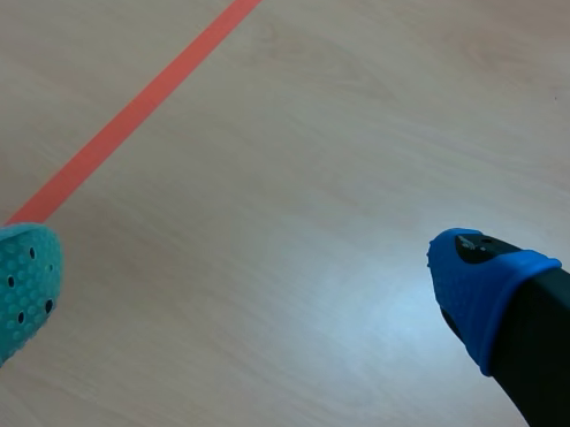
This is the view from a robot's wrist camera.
The image puts point x=78, y=119 at a depth of 345 mm.
The real-world distance between point x=252, y=151 and point x=554, y=121 is approximately 271 mm.
Depth-wise, of point x=252, y=151 and point x=237, y=366, the nearer is point x=237, y=366.
Point x=78, y=119 and point x=318, y=332 are 239 mm apart.
The image puts point x=30, y=107 at a depth of 345 mm.
In this image, the depth of point x=318, y=332 is roughly 284 mm.
Looking through the camera, point x=554, y=121 is about 398 mm away.
